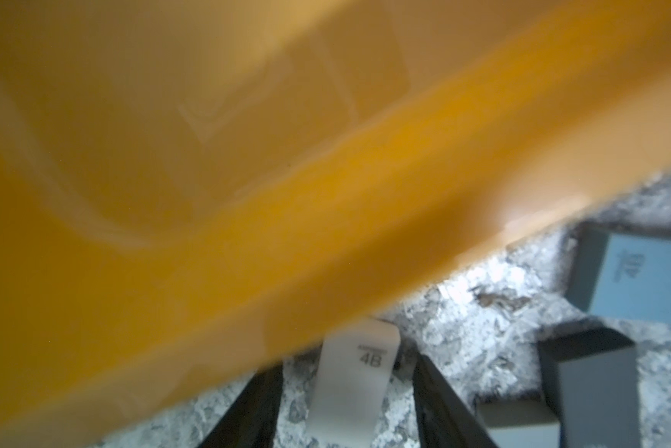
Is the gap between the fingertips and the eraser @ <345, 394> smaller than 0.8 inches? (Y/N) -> Y.
